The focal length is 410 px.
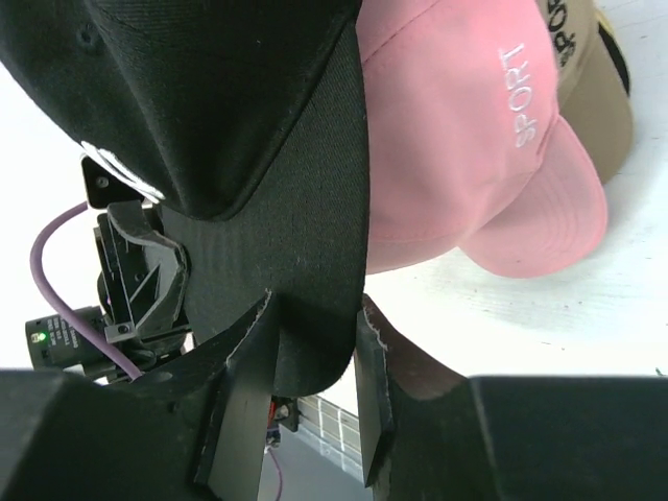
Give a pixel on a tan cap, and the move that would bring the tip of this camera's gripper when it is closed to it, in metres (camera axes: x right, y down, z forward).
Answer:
[595, 94], offset (0.145, -0.102, 0.065)

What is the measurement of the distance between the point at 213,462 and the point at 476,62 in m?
0.154

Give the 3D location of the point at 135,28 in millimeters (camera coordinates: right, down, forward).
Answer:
(-52, -60, 106)

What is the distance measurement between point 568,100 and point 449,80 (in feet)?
0.323

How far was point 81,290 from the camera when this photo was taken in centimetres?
81.6

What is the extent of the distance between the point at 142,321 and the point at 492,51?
23.6 cm

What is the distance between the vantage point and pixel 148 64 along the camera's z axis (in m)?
0.112

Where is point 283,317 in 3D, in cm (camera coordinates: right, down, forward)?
(-1.9, 2.3, 15.2)

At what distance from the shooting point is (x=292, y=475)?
70.6 centimetres

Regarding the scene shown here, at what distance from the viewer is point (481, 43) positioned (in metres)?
0.150

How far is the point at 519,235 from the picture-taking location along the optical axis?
0.264m

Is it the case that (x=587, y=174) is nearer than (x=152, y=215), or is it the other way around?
(x=587, y=174)

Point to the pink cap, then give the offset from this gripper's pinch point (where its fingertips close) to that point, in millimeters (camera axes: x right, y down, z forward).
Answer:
(459, 137), offset (56, -64, 13)

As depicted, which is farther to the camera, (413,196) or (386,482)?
(413,196)

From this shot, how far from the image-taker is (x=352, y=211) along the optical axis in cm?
12.1

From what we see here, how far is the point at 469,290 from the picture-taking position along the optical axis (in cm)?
38.4

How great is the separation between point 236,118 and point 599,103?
7.93 inches

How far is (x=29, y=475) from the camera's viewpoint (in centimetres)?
3.1

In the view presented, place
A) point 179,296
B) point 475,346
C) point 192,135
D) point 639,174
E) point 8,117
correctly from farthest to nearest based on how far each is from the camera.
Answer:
point 8,117, point 475,346, point 639,174, point 179,296, point 192,135
